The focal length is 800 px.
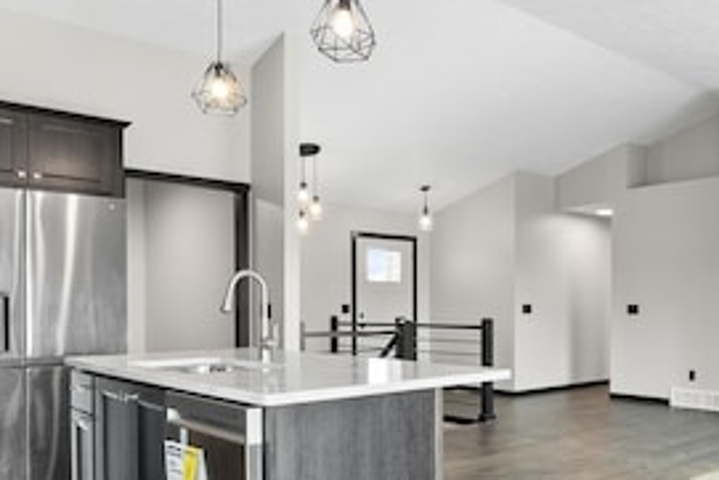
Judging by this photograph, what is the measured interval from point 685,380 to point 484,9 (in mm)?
4715

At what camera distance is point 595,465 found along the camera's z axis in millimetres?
5381

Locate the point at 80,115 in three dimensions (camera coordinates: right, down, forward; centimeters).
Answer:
(-158, -72, 527)

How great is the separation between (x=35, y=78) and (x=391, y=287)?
5660 millimetres

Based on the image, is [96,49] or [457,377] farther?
[96,49]

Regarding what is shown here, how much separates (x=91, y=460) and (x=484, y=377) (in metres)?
2.09

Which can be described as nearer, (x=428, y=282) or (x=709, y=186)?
(x=709, y=186)

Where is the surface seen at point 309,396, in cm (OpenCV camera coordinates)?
(-13, 46, 239)

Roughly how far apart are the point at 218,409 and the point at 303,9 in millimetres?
3759

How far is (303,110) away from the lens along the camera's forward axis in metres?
7.29

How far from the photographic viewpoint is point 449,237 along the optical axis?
34.2 ft

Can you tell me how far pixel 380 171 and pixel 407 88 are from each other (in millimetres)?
1947

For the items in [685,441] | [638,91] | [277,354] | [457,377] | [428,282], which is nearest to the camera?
[457,377]

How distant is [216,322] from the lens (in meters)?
7.81

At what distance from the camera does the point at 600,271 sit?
419 inches

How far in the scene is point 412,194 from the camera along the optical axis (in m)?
9.90

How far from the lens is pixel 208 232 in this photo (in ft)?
26.8

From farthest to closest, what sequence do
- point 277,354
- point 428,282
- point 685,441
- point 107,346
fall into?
point 428,282 > point 685,441 > point 107,346 > point 277,354

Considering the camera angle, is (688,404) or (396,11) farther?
(688,404)

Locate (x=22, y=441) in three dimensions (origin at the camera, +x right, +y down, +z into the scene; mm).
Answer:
(-1835, 1156, 4910)

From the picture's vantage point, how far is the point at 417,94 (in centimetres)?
725

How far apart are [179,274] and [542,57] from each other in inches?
155

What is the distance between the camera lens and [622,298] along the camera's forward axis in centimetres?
893
